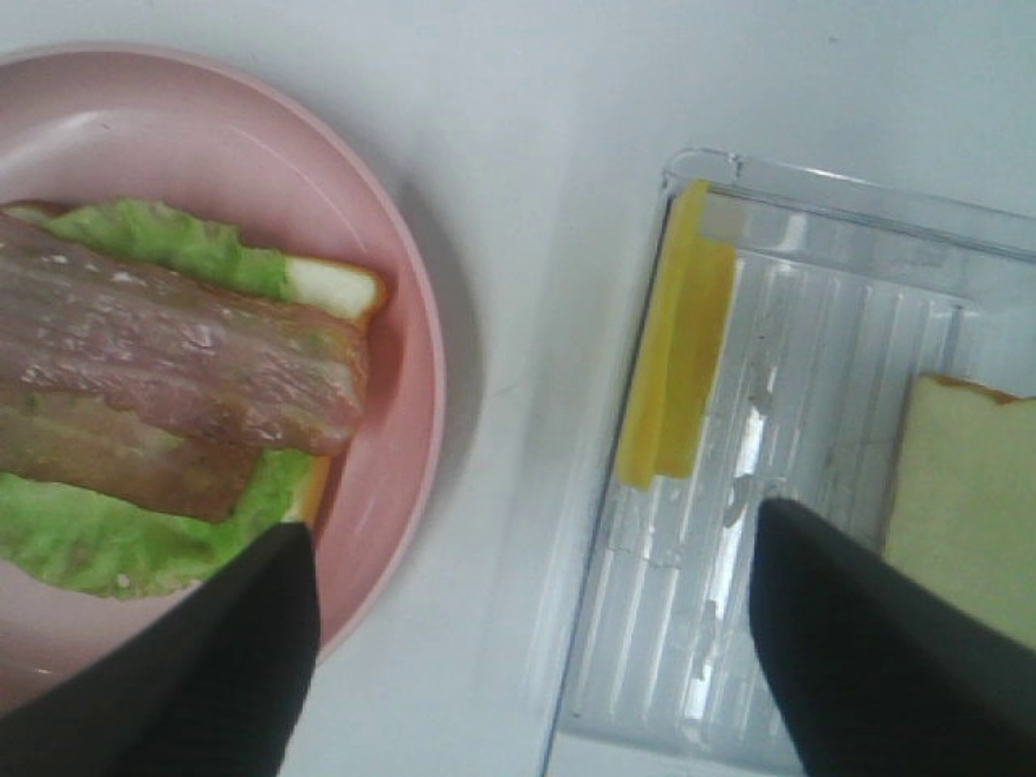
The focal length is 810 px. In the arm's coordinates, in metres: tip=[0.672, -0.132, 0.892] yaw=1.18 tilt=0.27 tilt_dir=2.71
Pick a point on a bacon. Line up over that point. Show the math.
Bacon: pixel (220, 365)
Spot straight below the gripper: (502, 409)
Error right in the picture ≈ -0.083 m
Error up in the picture ≈ 0.018 m
Picture right, in the arm's axes = (cos(yaw), sin(yaw)) = (cos(1.18), sin(1.18)) = (0.381, 0.925)
Picture up, in the arm's axes = (-sin(yaw), cos(yaw)) = (-0.925, 0.381)
Move = error right * picture right + error up * picture up = -0.083 * (0.381, 0.925) + 0.018 * (-0.925, 0.381) = (-0.048, -0.070) m
Goal = tip + move = (0.672, -0.132) + (-0.048, -0.070) = (0.624, -0.202) m
Distance to move = sqrt((-0.048)^2 + (-0.070)^2) = 0.085 m
Lined up to begin with (within 0.02 m)? 0.085 >= 0.02, so no
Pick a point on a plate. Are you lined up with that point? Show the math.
Plate: pixel (102, 122)
Spot straight below the gripper: (502, 409)
Error right in the picture ≈ -0.129 m
Error up in the picture ≈ 0.093 m
Picture right, in the arm's axes = (cos(yaw), sin(yaw)) = (cos(1.18), sin(1.18)) = (0.381, 0.925)
Picture up, in the arm's axes = (-sin(yaw), cos(yaw)) = (-0.925, 0.381)
Move = error right * picture right + error up * picture up = -0.129 * (0.381, 0.925) + 0.093 * (-0.925, 0.381) = (-0.135, -0.084) m
Goal = tip + move = (0.672, -0.132) + (-0.135, -0.084) = (0.537, -0.216) m
Distance to move = sqrt((-0.135)^2 + (-0.084)^2) = 0.159 m
Lined up (within 0.02 m)? 0.159 >= 0.02, so no
